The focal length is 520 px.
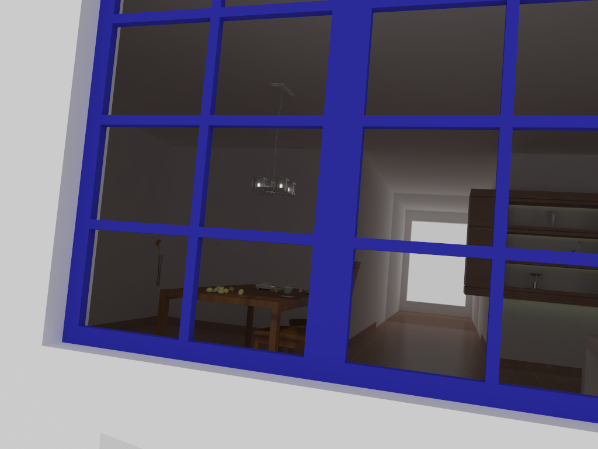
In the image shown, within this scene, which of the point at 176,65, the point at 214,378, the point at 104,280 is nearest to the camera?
the point at 214,378

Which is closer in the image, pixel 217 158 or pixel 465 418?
pixel 465 418

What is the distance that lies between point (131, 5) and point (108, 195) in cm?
324

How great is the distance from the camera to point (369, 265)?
7763 mm

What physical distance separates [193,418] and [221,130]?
16.9 feet

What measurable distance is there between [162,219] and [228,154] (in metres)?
1.28

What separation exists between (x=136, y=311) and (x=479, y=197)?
14.6ft

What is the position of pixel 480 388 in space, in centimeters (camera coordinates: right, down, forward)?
(45, 41, 128)

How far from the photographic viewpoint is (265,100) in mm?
4875

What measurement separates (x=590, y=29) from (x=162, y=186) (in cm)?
547

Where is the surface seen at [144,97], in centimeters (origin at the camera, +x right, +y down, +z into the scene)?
(-153, -125, 513)

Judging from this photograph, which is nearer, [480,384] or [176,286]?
[480,384]

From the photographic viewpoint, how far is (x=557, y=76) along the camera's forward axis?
372cm

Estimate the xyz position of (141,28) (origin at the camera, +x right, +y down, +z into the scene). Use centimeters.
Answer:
(-107, -133, 350)

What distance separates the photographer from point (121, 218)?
627cm

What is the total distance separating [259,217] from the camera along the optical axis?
6967 millimetres

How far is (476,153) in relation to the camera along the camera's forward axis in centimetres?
630

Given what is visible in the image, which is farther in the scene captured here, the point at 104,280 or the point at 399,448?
the point at 104,280

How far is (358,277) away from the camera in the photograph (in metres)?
6.85

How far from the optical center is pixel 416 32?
3.22m

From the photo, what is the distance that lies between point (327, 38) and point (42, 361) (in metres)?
2.66

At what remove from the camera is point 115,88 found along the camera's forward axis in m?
4.90

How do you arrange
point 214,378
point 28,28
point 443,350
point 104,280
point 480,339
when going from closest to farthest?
point 214,378
point 28,28
point 104,280
point 443,350
point 480,339
